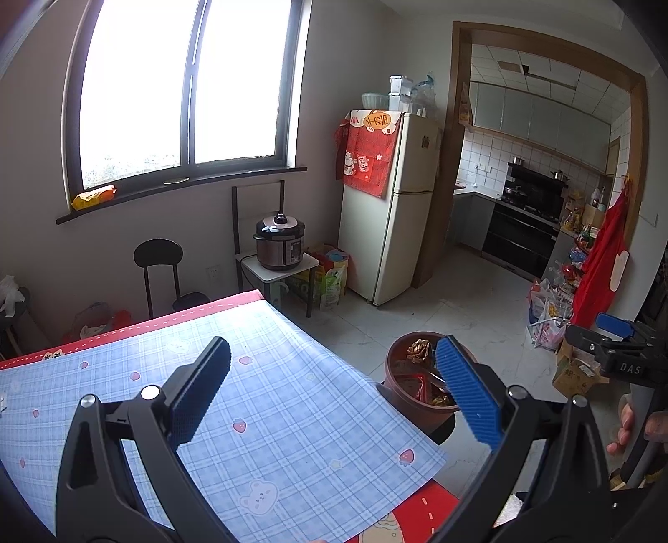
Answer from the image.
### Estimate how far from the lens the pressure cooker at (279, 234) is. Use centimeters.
131 cm.

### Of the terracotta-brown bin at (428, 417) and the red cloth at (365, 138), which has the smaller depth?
The terracotta-brown bin.

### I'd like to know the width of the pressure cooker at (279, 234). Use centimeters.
26 cm.

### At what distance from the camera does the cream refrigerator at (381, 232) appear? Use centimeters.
168 cm.

